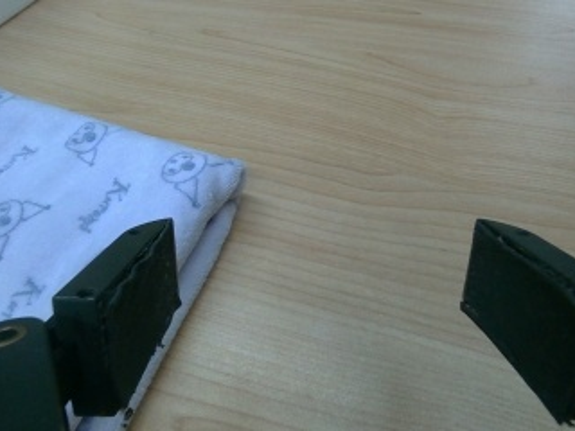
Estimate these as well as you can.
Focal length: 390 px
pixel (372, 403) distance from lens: 13.0 cm
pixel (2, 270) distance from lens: 14.0 cm
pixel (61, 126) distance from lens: 18.5 cm
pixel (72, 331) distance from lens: 6.3 cm
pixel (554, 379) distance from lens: 6.9 cm
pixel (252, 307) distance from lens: 15.2 cm
